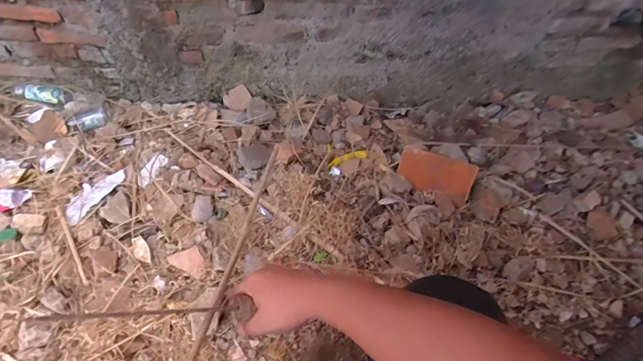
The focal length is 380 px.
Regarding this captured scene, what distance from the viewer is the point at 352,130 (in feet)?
4.035

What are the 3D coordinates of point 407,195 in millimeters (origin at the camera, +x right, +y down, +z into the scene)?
(234, 40, 1026)

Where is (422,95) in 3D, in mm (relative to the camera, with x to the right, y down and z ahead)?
(363, -306, 1364)

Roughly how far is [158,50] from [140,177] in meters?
0.410

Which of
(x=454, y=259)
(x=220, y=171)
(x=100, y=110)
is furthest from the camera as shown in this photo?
(x=100, y=110)

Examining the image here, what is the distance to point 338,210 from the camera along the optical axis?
964 millimetres

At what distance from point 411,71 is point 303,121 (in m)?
0.411

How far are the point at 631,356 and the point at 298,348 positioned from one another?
0.728 metres

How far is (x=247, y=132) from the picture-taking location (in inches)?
46.09

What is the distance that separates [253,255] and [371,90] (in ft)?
2.386

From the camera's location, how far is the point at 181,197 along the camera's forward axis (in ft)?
3.306

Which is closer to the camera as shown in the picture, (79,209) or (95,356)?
(95,356)

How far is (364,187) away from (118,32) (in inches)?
33.47

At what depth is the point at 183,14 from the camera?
1.110m

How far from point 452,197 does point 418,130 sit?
0.286 metres

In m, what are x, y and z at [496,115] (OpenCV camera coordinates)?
(0.641, -0.239, 1.398)

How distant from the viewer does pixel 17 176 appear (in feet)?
3.390

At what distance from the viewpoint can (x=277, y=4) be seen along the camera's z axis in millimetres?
1122

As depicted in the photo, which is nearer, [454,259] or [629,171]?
[454,259]

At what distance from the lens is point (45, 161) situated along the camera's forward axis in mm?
1076

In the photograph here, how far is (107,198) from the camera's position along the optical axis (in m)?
0.993

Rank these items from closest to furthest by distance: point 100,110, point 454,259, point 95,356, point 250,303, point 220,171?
point 250,303 < point 95,356 < point 454,259 < point 220,171 < point 100,110
